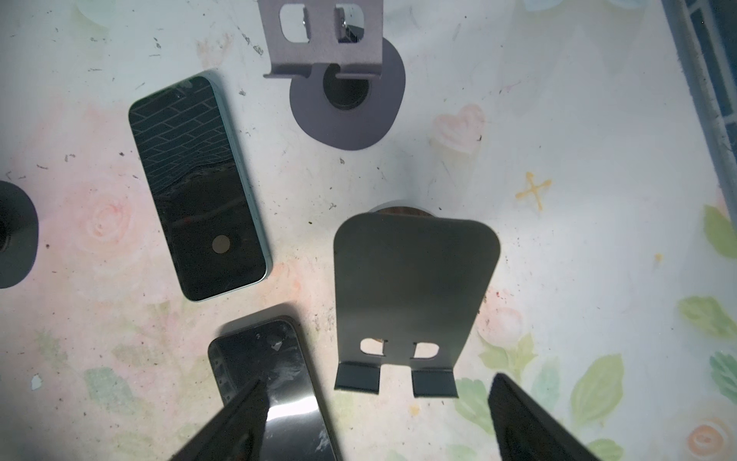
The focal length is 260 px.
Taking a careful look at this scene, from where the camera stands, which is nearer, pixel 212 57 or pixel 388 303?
pixel 388 303

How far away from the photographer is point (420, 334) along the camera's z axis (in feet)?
0.44

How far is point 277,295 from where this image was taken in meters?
0.20

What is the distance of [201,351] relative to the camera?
0.671 feet

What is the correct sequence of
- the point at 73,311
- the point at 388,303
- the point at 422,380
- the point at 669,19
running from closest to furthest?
the point at 388,303 → the point at 422,380 → the point at 669,19 → the point at 73,311

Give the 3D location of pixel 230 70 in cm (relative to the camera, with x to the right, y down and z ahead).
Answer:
(-11.0, -12.2, 19.7)

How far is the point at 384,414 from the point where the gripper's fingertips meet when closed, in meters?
0.12

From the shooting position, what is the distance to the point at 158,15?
20.0cm

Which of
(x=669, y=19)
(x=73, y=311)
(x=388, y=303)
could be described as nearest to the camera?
(x=388, y=303)

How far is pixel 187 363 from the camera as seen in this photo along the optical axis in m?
0.20

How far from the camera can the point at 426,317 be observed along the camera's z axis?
127 mm

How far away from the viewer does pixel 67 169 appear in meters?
0.21

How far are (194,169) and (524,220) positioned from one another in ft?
0.80

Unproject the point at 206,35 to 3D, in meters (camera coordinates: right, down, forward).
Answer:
(-0.128, -0.147, 0.198)

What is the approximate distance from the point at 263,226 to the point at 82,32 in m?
0.20

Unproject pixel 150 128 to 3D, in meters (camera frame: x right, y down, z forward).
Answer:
(-0.167, -0.079, 0.193)

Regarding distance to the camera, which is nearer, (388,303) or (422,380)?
(388,303)

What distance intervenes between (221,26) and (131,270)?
0.19 meters

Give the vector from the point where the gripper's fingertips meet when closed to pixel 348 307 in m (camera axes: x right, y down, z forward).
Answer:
(-0.012, -0.021, 0.031)

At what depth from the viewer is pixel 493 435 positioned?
192 millimetres

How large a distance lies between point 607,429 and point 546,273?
115 mm

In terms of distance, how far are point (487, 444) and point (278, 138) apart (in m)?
0.27

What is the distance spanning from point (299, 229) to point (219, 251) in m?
0.06

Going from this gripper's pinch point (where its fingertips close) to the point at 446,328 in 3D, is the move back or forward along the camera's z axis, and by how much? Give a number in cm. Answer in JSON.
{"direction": "forward", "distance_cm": 3.6}

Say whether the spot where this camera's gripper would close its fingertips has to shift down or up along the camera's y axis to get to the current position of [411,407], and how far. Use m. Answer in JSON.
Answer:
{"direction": "down", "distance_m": 0.066}

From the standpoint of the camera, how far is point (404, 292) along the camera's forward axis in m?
0.12

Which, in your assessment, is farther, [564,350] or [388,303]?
[564,350]
